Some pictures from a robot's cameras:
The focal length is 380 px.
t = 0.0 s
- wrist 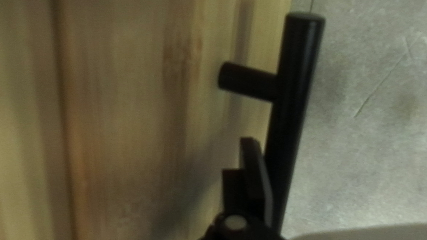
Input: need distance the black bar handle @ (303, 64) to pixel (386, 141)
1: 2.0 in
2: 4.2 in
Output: 2
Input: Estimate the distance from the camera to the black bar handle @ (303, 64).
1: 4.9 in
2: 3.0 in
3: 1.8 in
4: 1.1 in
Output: 1
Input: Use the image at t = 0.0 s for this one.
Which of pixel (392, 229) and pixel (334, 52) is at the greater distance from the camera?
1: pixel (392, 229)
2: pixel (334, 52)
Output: 2
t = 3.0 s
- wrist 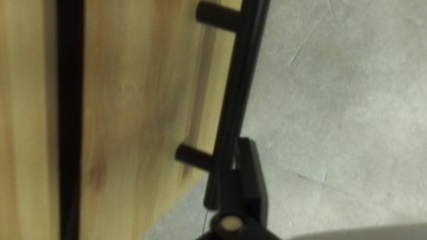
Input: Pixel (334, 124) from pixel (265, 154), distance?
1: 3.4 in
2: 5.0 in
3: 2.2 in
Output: 3
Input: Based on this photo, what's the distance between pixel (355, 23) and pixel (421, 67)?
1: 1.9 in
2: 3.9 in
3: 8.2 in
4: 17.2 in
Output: 1
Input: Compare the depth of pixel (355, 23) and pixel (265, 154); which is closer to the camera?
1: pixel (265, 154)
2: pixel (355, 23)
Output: 2
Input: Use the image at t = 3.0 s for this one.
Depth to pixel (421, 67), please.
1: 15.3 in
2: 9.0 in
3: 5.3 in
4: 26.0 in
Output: 2
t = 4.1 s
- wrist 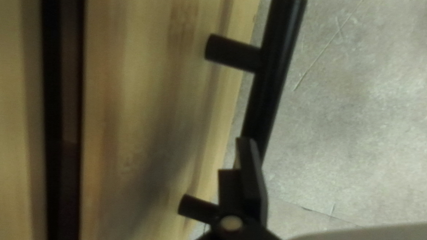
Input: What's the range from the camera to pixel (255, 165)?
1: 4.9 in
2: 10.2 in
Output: 1
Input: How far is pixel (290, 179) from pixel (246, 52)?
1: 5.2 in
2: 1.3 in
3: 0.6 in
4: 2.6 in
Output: 1
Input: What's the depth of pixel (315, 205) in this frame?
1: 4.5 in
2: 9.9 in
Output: 2
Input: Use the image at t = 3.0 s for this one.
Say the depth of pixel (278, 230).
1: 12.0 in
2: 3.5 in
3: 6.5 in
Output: 1
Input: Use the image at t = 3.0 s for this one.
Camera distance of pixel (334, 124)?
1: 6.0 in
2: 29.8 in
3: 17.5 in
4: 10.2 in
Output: 4
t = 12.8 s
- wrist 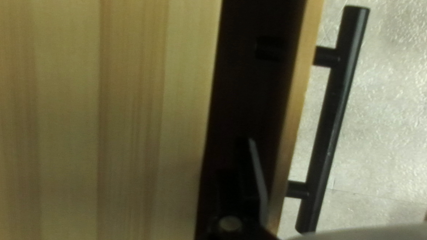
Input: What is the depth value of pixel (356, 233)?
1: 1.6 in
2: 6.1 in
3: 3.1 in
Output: 3
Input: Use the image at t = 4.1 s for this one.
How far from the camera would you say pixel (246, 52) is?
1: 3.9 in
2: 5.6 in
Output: 2
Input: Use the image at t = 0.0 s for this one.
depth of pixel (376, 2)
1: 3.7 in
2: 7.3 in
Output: 2
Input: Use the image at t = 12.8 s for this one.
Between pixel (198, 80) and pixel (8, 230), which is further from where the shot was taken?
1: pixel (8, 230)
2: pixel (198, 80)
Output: 1
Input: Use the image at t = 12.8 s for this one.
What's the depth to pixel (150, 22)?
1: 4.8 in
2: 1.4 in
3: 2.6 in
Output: 1
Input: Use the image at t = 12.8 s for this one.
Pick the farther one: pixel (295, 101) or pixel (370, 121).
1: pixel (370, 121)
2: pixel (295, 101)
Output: 1
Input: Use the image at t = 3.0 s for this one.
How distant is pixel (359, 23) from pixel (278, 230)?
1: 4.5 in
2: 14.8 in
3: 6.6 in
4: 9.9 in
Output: 3
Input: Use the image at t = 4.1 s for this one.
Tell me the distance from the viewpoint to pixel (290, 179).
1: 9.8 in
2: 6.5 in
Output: 1
